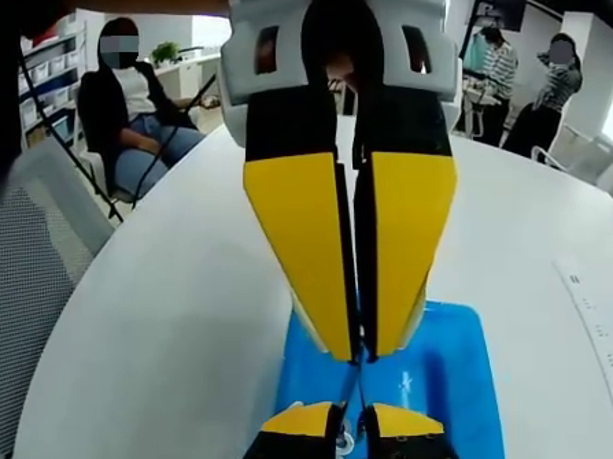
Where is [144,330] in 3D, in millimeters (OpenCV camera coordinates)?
(-141, 78, 208)

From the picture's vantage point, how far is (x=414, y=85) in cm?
7.0

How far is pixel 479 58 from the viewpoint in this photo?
1.28 meters

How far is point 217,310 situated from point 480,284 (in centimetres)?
25.5

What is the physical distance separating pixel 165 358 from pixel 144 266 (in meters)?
0.11

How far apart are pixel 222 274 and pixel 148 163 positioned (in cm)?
97.9

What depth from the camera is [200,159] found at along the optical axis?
45.9 centimetres

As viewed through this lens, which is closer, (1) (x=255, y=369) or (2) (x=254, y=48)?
(2) (x=254, y=48)

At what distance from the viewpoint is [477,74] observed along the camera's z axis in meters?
1.33

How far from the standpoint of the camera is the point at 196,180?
0.40 meters

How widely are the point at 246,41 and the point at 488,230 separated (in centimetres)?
36.3

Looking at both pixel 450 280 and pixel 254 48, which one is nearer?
pixel 254 48

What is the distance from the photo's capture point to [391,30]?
77mm

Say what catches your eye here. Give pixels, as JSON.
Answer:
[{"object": "thin silver metal tweezers", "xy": [359, 385]}]

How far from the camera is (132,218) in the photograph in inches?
13.09

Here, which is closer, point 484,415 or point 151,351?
point 484,415

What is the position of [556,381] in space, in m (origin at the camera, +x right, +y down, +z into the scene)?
(0.218, 0.128, 0.157)

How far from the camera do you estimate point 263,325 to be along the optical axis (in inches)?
8.56
